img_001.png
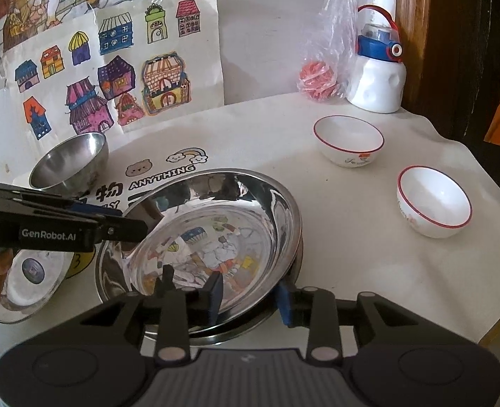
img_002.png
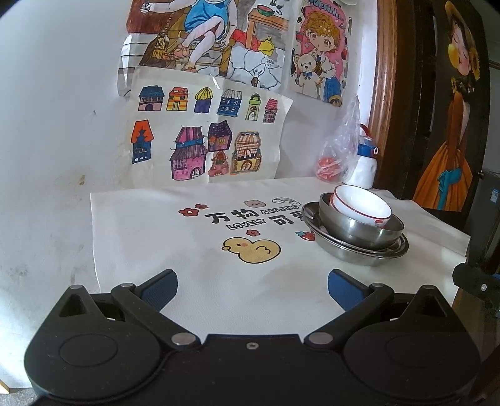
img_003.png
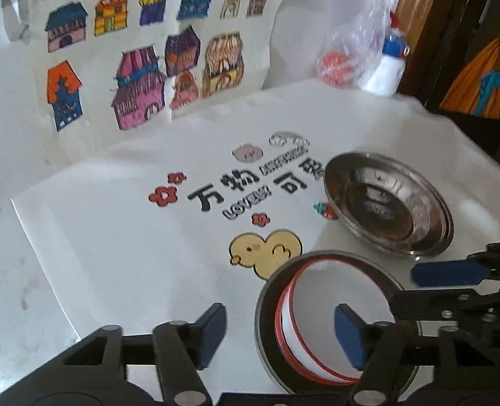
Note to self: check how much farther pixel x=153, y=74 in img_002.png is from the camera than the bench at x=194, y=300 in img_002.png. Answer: The depth of pixel x=153, y=74 in img_002.png minus the depth of the bench at x=194, y=300 in img_002.png comes out to 15.0 cm.
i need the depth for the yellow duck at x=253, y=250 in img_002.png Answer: The camera's distance to the yellow duck at x=253, y=250 in img_002.png comes out to 28.6 cm.
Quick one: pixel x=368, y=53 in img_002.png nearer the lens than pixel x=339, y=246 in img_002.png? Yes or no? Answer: No
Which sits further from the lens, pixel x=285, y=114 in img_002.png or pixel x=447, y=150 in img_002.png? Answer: From the camera's viewpoint, the farther of pixel x=447, y=150 in img_002.png and pixel x=285, y=114 in img_002.png is pixel x=447, y=150 in img_002.png.
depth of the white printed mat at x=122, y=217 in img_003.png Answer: The white printed mat at x=122, y=217 in img_003.png appears at a camera distance of 29.9 cm.
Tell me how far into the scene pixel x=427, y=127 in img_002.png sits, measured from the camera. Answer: Along the camera's viewing axis, pixel x=427, y=127 in img_002.png is 75.2 cm out.
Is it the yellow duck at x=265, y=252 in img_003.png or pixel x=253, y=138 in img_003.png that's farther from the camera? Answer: Between the yellow duck at x=265, y=252 in img_003.png and pixel x=253, y=138 in img_003.png, the object deeper in the scene is pixel x=253, y=138 in img_003.png.
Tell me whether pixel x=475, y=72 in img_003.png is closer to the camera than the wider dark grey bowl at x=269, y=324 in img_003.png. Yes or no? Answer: No
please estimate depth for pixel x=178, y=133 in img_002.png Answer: By my estimate, pixel x=178, y=133 in img_002.png is 42.6 cm from the camera.
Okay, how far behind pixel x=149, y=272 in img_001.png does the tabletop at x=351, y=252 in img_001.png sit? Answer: The extra depth of the tabletop at x=351, y=252 in img_001.png over pixel x=149, y=272 in img_001.png is 3.6 cm.
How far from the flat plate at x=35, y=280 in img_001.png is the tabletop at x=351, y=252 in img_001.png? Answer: As the crow flies, the tabletop at x=351, y=252 in img_001.png to the flat plate at x=35, y=280 in img_001.png is 33.4 cm.
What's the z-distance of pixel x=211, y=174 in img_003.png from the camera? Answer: From where the picture was taken, pixel x=211, y=174 in img_003.png is about 36.2 cm away.
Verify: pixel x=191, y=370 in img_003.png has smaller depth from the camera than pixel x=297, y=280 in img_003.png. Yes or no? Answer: Yes
